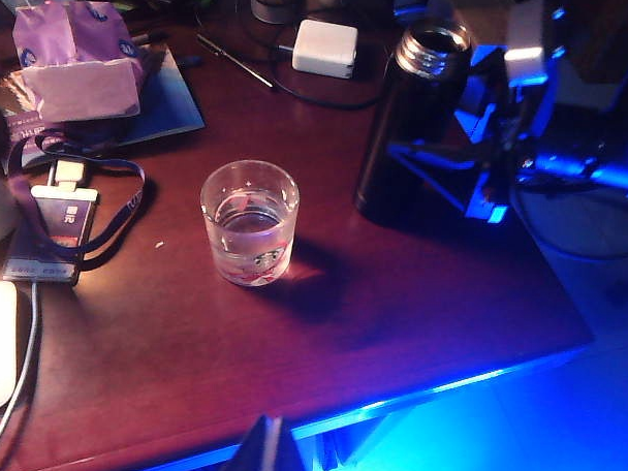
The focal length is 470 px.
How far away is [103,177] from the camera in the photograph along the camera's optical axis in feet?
1.590

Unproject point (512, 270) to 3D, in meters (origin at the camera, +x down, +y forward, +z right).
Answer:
(0.035, 0.471, 0.200)

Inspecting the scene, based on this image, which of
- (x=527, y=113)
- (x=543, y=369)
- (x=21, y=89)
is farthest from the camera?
(x=21, y=89)

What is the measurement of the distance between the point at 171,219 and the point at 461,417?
98.9cm

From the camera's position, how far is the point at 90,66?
44.8 centimetres

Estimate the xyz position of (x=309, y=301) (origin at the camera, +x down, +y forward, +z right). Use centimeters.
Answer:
(6.0, 43.0, -0.4)

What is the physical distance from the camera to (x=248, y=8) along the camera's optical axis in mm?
677

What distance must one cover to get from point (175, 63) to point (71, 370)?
374 millimetres

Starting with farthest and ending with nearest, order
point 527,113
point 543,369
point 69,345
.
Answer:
point 543,369
point 69,345
point 527,113

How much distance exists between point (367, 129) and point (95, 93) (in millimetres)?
296

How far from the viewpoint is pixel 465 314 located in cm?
43.8

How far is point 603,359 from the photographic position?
1.296m

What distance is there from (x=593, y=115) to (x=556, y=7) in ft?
0.305

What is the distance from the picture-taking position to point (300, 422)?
37.5cm

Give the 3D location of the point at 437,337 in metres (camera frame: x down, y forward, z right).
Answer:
(0.092, 0.422, 0.111)

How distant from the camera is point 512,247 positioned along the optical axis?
487 mm

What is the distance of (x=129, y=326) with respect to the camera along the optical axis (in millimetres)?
401

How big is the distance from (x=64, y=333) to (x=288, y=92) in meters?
0.368

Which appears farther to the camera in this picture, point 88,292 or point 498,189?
point 88,292

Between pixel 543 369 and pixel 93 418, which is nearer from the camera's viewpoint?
pixel 93 418

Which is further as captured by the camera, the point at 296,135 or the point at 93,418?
the point at 296,135

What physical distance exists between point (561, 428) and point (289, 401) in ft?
3.565

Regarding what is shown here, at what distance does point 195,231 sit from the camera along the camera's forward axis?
46.0 cm
